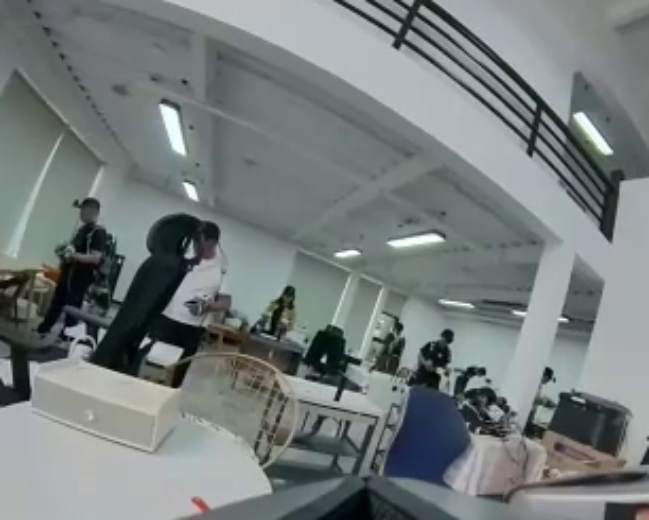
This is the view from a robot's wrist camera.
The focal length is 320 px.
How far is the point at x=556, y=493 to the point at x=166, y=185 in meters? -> 6.04 meters
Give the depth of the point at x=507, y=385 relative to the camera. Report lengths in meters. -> 2.45 meters
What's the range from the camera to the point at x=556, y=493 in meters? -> 0.12 meters
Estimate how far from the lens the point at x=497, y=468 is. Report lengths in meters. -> 1.23 meters
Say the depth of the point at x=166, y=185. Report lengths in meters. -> 5.29 meters
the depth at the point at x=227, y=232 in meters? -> 5.58 meters
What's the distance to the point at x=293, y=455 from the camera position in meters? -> 1.88 meters
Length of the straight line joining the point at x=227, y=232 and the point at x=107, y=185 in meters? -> 2.22 meters
